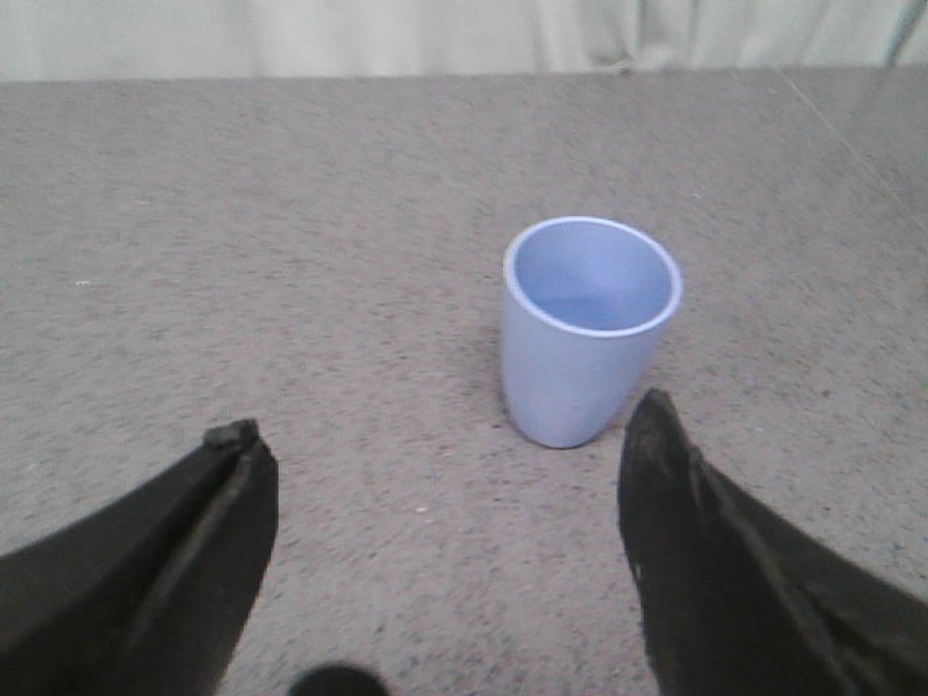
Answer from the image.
(1) The blue cup near (595, 289) — real length? No need to be exact. Tell me briefly.
Solution: About 0.11 meters, I think.
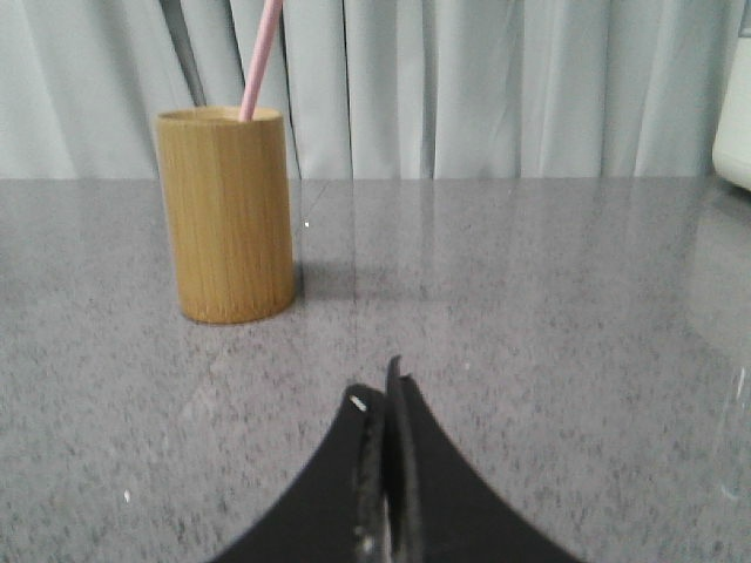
(2) The bamboo cylinder near (223, 164) — real length? No need to be exact. Tell me briefly.
Solution: About 0.15 meters, I think.
